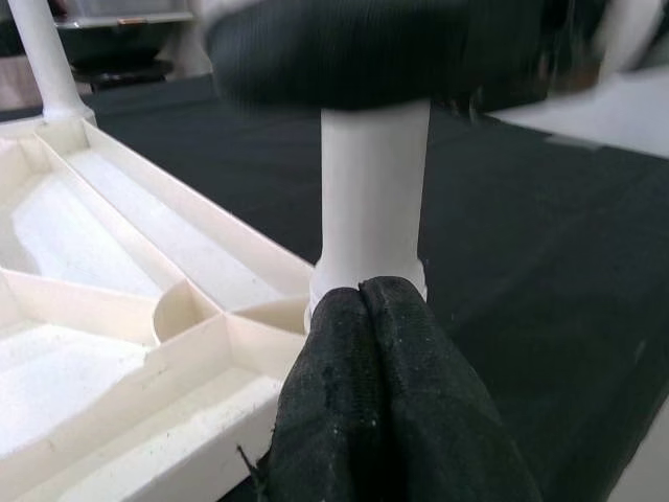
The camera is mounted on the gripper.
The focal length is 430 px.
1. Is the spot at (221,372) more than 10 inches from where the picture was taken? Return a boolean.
false
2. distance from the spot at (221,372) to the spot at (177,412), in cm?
2.1
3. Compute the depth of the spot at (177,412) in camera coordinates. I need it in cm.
14.9
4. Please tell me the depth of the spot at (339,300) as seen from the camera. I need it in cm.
8.3
